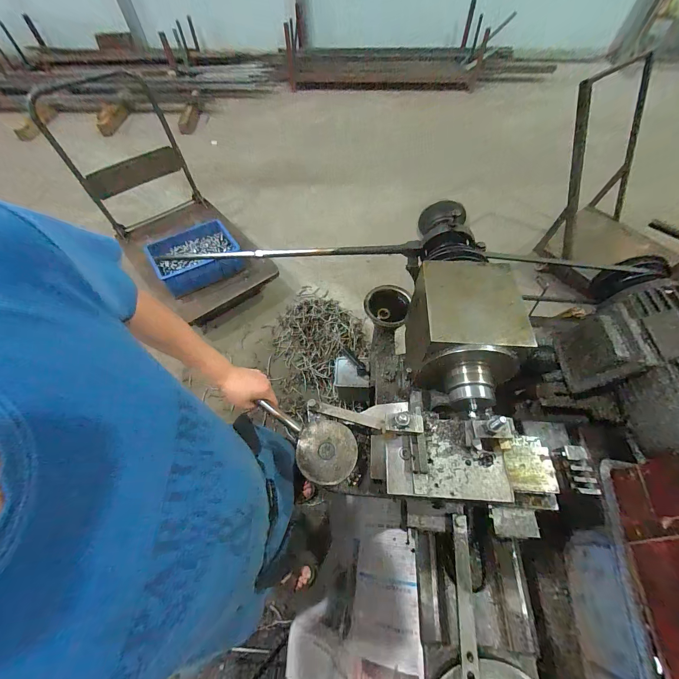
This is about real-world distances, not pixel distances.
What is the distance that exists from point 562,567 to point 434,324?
498 mm

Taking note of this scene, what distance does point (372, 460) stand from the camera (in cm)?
49.1

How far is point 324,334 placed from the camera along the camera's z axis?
1.519 meters

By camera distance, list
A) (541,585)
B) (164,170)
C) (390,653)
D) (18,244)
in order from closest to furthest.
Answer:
(18,244) < (390,653) < (541,585) < (164,170)

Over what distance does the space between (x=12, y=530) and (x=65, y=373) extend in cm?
9.0

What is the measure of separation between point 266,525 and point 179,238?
5.399ft

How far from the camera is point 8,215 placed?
19.1 cm

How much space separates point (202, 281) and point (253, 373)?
3.906 feet

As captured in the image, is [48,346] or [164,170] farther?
[164,170]

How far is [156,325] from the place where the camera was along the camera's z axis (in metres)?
0.442

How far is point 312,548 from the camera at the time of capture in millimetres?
1142

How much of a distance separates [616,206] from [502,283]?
215.9cm

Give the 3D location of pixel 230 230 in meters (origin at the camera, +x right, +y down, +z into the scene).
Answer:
(-0.627, -0.631, 1.722)

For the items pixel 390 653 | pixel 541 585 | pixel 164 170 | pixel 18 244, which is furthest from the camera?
pixel 164 170

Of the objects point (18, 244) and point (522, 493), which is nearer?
point (18, 244)

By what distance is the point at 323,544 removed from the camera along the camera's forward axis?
1145mm

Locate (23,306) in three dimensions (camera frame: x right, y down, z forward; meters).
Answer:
(-0.191, -0.020, 0.180)

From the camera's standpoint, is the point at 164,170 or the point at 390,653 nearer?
the point at 390,653

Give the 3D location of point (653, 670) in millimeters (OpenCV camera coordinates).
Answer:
(413, 436, 392)

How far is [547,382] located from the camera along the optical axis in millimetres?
627

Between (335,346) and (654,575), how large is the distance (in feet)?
3.939

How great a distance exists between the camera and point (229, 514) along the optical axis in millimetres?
302

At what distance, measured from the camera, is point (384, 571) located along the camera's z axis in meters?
0.524
